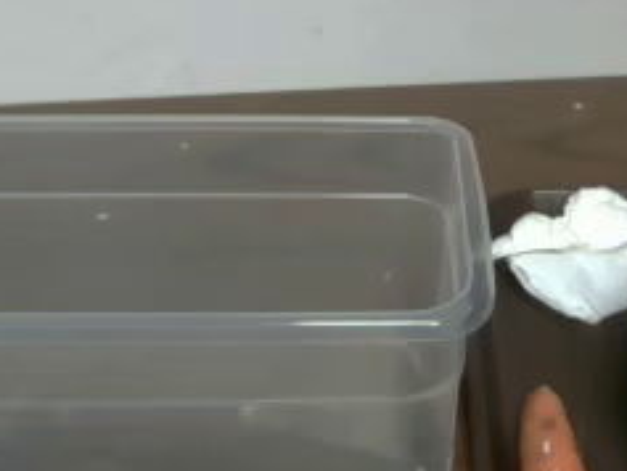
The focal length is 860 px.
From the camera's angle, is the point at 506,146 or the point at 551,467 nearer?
the point at 551,467

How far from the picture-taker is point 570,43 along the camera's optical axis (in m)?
0.596

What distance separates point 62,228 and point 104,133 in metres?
0.049

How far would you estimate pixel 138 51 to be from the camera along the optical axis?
598 millimetres

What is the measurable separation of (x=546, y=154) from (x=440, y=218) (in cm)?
20.2

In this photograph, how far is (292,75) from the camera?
607 millimetres

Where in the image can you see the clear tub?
(14, 332)

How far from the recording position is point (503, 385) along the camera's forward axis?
0.338 metres

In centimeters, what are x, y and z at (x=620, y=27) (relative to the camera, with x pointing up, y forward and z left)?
(14.8, 58.9, -21.8)

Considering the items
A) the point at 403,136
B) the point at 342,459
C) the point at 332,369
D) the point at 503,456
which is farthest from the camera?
the point at 403,136

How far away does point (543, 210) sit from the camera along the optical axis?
1.439ft

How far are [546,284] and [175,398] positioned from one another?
0.622 feet

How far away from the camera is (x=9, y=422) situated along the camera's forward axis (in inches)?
10.53

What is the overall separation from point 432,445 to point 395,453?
0.012m

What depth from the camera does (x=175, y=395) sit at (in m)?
0.255

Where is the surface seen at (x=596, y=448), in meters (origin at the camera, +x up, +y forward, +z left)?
(-0.079, 0.307, -0.105)

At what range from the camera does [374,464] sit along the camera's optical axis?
270 mm

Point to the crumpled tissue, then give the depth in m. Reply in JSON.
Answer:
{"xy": [588, 255], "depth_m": 0.384}

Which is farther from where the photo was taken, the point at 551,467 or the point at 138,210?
the point at 138,210
